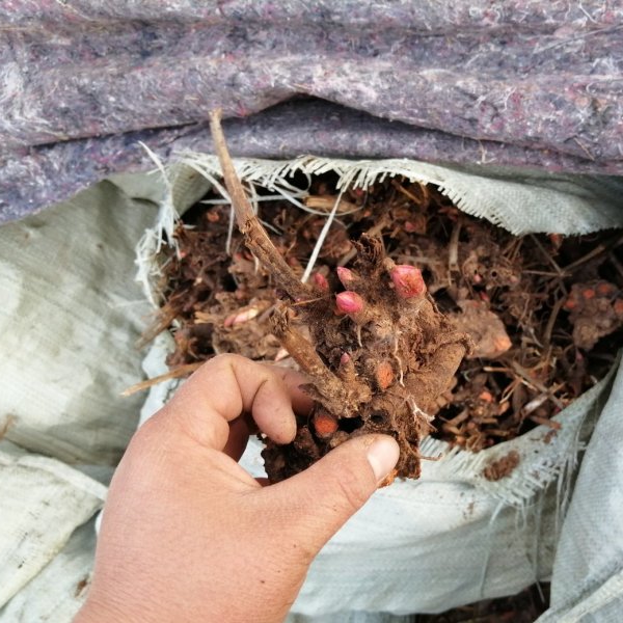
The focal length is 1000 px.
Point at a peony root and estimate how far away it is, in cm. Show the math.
Pixel: (354, 345)
Opposite edges: (217, 111), (420, 469)
Size in the image = √((420 − 217)² + (469 − 111)²) = 412 px
Physical size ≈ 18.2 cm
Distance from the camera = focal length × physical size ÷ size in the image = 1000 × 18.2 ÷ 412 = 44.2 cm
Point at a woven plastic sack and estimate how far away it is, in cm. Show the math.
Pixel: (451, 491)
Opposite edges: (434, 607), (447, 167)
Size in the image = √((447 − 434)² + (607 − 167)²) = 440 px
Physical size ≈ 26.0 cm
Distance from the camera = focal length × physical size ÷ size in the image = 1000 × 26.0 ÷ 440 = 59.1 cm
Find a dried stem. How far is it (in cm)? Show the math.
Pixel: (252, 222)
Opposite edges: (211, 112), (290, 351)
Size in the image = √((290 − 211)² + (351 − 112)²) = 252 px
Physical size ≈ 9.9 cm
Distance from the camera = focal length × physical size ÷ size in the image = 1000 × 9.9 ÷ 252 = 39.3 cm
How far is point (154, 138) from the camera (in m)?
0.548
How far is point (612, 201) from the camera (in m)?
0.585
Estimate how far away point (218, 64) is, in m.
0.510
